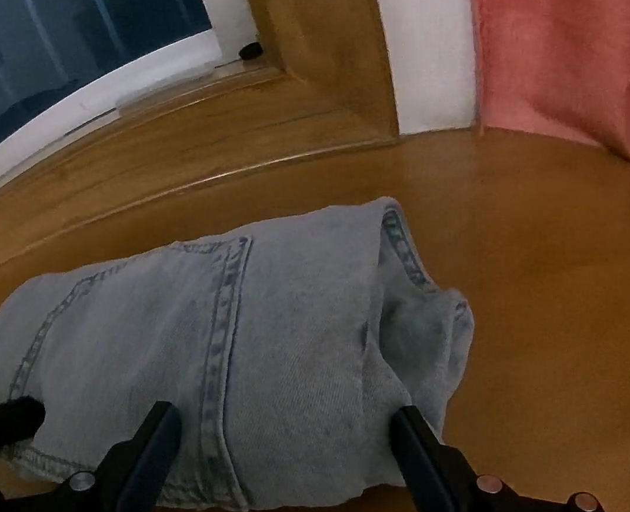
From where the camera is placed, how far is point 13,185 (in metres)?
0.307

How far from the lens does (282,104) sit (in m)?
0.318

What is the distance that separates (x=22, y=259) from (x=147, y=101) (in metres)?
0.243

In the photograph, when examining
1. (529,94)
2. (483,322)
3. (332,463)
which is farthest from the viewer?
(529,94)

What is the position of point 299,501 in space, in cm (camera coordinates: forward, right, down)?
(9.8, -0.4, 7.9)

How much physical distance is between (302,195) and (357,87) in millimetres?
123

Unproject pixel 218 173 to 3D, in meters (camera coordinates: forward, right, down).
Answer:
(0.335, -0.091, -0.081)

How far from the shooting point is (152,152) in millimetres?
327

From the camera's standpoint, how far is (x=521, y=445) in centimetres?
12.4

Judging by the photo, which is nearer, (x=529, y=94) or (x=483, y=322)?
(x=483, y=322)

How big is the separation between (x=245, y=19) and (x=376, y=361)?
1.269 ft

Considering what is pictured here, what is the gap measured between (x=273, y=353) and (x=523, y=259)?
0.169 meters

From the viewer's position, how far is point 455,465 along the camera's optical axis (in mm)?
75

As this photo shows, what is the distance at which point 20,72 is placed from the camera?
0.310 meters

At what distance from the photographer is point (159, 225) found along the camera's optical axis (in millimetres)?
298

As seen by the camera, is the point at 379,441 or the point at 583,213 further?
the point at 583,213

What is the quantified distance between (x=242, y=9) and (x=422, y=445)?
1.376 ft

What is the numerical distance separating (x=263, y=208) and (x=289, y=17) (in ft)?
0.547

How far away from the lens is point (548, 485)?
107mm

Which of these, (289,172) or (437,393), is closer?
(437,393)

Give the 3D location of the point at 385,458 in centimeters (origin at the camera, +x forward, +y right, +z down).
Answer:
(10.2, 2.4, 6.4)

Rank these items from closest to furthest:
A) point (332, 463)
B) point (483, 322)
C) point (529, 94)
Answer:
1. point (332, 463)
2. point (483, 322)
3. point (529, 94)

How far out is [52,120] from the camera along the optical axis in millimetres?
360
